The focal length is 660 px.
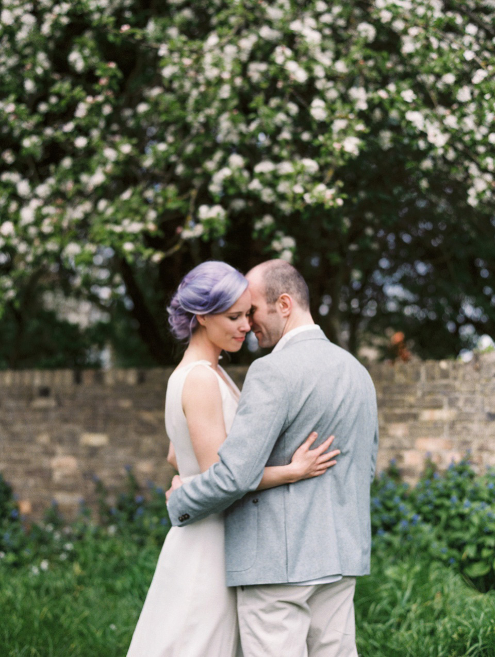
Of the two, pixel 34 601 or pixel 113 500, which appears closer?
pixel 34 601

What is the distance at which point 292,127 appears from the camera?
16.0 feet

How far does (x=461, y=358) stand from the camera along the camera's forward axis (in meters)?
6.75

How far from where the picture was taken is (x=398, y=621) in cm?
386

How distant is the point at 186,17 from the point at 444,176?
245 cm

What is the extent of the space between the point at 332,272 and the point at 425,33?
3067mm

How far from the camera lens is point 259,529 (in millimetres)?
2256

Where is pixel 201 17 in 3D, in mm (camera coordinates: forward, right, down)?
(5703, -397, -2678)

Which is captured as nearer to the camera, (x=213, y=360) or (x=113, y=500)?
(x=213, y=360)

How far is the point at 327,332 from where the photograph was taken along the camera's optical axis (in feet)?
23.5

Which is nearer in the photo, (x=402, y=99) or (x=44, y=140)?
(x=402, y=99)

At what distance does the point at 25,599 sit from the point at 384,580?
7.88 feet

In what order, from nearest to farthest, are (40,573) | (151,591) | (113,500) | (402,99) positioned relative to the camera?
(151,591)
(402,99)
(40,573)
(113,500)

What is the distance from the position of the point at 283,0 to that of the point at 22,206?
2.61m

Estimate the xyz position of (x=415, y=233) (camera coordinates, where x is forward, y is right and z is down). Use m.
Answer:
(7.09, 1.80, -1.02)

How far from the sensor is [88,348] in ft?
33.4

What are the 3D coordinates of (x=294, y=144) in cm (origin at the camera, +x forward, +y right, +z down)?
(503, 36, -140)

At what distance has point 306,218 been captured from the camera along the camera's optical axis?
4.40 metres

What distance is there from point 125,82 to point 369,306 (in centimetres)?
428

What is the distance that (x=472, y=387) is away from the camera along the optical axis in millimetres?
5266

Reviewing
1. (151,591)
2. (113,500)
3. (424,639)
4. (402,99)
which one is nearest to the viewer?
(151,591)

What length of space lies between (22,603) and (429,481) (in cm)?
307

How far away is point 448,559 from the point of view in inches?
179
